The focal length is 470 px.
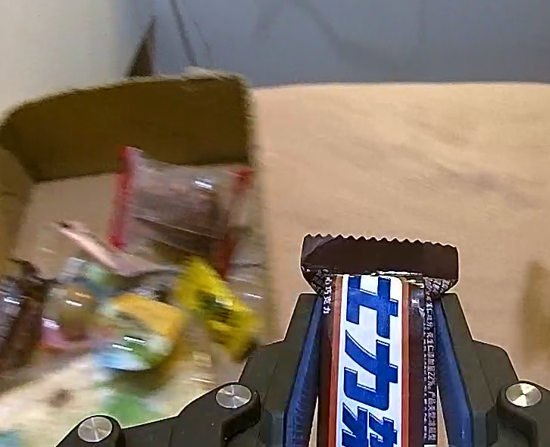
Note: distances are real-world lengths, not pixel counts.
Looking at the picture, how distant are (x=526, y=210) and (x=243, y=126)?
168 millimetres

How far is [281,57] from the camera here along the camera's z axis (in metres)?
0.741

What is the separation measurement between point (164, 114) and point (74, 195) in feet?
0.267

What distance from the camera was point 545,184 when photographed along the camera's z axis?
24.9 centimetres

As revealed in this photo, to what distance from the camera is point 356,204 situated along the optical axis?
254 millimetres

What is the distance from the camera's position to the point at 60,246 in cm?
25.0

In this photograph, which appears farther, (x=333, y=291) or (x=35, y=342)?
(x=35, y=342)

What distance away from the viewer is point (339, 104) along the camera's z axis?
30.5cm

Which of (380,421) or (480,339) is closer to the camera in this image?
(380,421)

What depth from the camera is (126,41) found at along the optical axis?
0.577 meters

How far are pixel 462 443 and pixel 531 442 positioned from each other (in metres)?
0.013

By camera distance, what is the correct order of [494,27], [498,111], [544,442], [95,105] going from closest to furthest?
[544,442] < [95,105] < [498,111] < [494,27]

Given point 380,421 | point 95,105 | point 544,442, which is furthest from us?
point 95,105

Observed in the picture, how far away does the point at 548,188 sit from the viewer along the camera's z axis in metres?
0.247

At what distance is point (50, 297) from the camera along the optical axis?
0.218m

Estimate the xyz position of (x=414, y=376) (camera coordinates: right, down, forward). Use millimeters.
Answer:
(30, 35, 97)

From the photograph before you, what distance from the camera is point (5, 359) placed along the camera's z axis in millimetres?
183

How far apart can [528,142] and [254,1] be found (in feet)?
1.722

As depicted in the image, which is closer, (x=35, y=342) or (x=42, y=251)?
(x=35, y=342)

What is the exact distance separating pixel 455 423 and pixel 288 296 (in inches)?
6.03

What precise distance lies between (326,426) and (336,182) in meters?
0.185

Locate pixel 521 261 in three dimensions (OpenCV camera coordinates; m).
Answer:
(0.129, 0.022, 0.221)

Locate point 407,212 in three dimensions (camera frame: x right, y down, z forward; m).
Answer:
(0.072, -0.006, 0.248)
